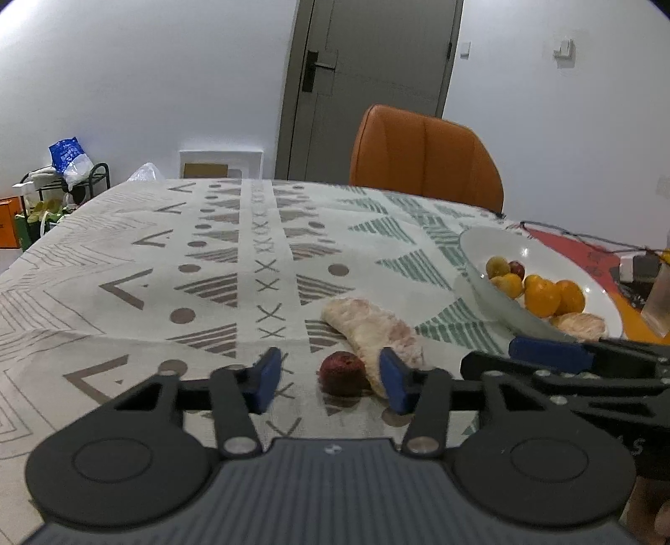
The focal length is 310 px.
<question>Taking x to grow rightward, would the offset dx = x_object - x_centre for the white bowl at (478,243) be positive or negative?</question>
<answer>positive</answer>
<question>For the longest reach from an image edge to the white bowl at (478,243), should the arm enter from the right or left edge?</question>
<answer>left</answer>
